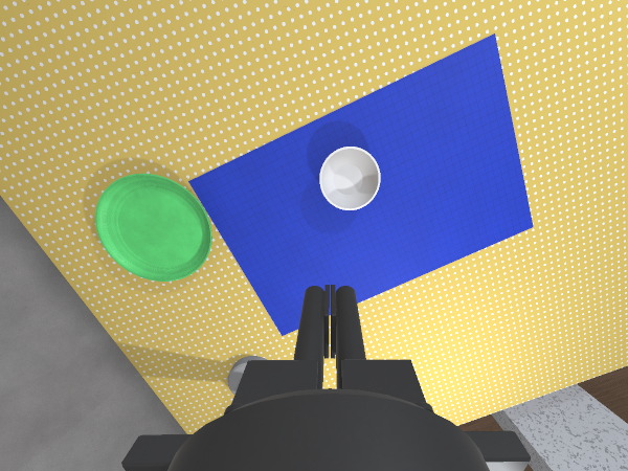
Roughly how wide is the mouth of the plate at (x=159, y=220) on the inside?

0.16 meters.

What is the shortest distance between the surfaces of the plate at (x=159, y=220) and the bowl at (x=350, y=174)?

0.18 meters.

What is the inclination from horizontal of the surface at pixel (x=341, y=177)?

0°.

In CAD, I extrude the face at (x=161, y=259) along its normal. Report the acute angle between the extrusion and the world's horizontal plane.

90°.

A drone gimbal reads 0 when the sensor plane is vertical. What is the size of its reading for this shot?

78°.

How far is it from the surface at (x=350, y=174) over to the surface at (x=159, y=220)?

0.31 meters.

